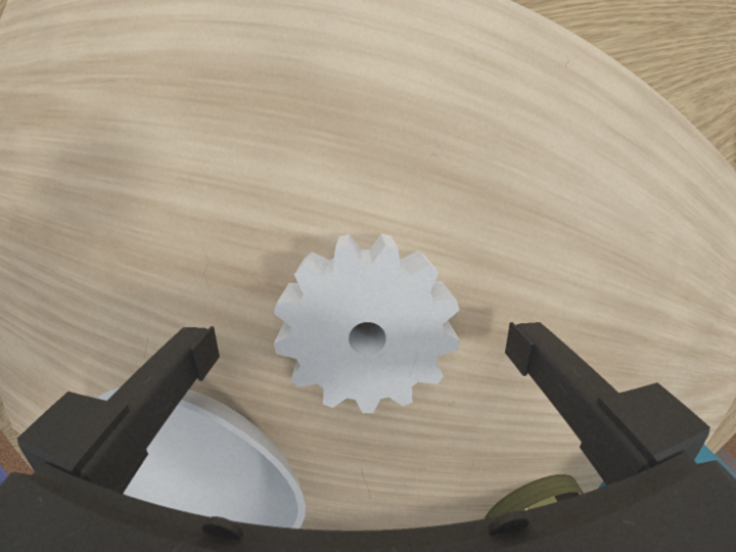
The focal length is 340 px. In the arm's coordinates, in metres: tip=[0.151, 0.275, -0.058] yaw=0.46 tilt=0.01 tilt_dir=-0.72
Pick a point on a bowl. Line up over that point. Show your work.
Bowl: at (218, 467)
Spot straight below the gripper: (361, 325)
Gap right in the image ~ -0.070 m
Gap up in the image ~ -0.074 m
Image right, in the arm's axes = (cos(yaw), sin(yaw)) = (cos(0.46), sin(0.46)) = (0.896, 0.444)
Image up, in the arm's axes = (-sin(yaw), cos(yaw)) = (-0.444, 0.896)
Move = gap right * image right + gap up * image up = -0.070 * (0.896, 0.444) + (-0.074) * (-0.444, 0.896) = (-0.030, -0.097) m
Goal = tip + move = (0.151, 0.275) + (-0.030, -0.097) = (0.121, 0.178) m
Length of the move = sqrt((-0.030)**2 + (-0.097)**2) = 0.102 m
Lined up already (within 0.02 m)? 0.102 >= 0.02, so no
